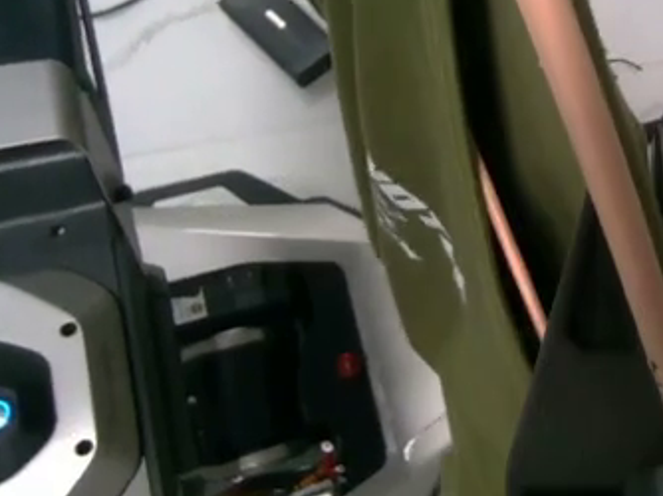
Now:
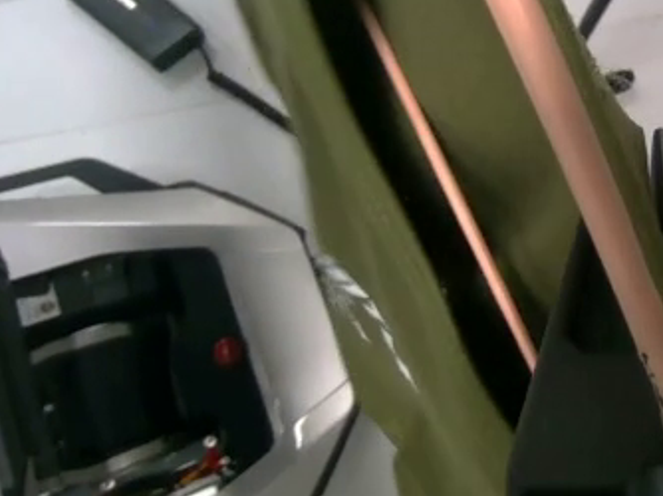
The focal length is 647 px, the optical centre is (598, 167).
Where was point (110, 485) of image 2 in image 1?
[238, 479]
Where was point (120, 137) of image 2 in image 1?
[265, 151]
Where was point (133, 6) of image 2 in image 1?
[283, 26]
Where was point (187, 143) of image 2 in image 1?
[323, 159]
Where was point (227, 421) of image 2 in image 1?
[343, 431]
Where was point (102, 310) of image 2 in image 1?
[241, 315]
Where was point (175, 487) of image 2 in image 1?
[295, 488]
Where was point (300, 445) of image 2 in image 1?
[410, 465]
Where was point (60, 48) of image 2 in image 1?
[219, 64]
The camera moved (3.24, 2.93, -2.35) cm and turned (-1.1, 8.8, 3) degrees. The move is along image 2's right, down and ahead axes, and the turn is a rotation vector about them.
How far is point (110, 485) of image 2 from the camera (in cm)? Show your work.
Same point in image 1: (238, 479)
Lens distortion: too large to triangulate
Depth ≈ 73.7 cm
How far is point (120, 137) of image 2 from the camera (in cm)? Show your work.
Same point in image 1: (265, 151)
Lens distortion: too large to triangulate
Depth ≈ 100.7 cm
